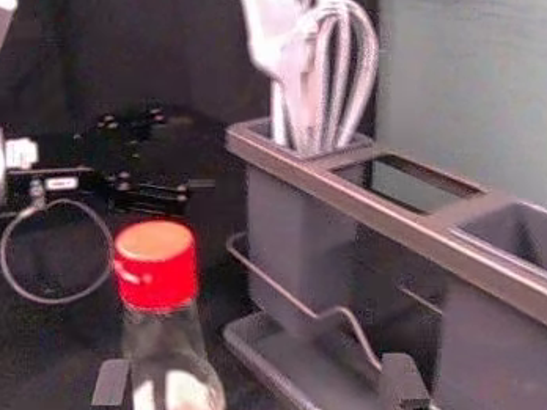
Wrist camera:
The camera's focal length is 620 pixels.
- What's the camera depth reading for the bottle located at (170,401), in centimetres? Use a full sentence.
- The range from the camera to the bottle located at (170,401) is 23.4 cm.
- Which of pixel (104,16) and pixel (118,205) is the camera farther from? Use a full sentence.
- Of the pair pixel (104,16) and pixel (118,205), the one farther out is pixel (104,16).
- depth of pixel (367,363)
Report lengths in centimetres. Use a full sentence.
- The depth of pixel (367,363) is 42.6 cm.
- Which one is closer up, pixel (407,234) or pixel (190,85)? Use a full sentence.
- In the depth comparison of pixel (407,234) and pixel (190,85), the closer one is pixel (407,234).
